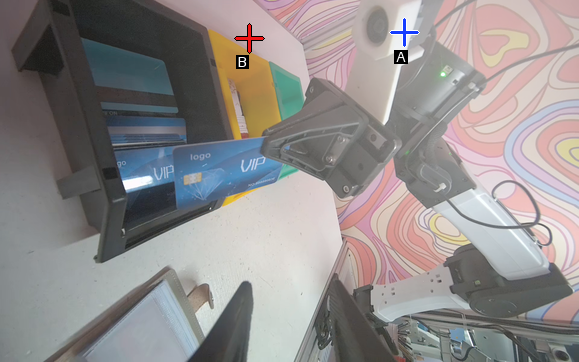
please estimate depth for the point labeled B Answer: Maybe 16.6 inches.
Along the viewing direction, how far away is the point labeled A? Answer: I'd say 5.0 inches.
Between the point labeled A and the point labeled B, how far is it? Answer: 15.1 inches or so.
